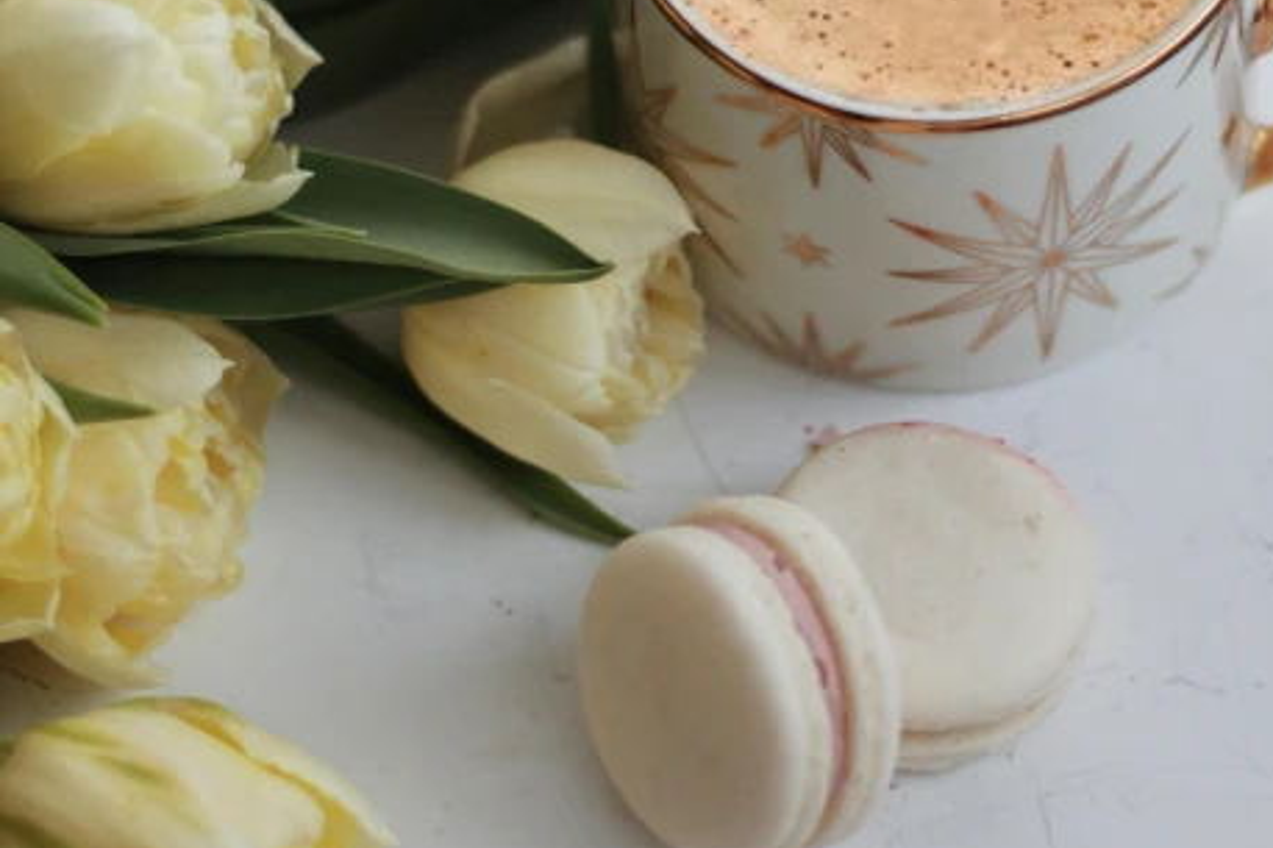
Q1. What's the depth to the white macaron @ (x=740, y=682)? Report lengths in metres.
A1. Roughly 0.463 m.

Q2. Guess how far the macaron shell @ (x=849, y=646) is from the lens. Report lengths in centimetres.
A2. I'd say 46.8 cm.

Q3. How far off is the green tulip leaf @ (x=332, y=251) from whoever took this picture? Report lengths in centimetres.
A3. I'd estimate 48.1 cm.

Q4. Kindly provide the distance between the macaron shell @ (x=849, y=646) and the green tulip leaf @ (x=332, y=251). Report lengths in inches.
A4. About 3.2 in.

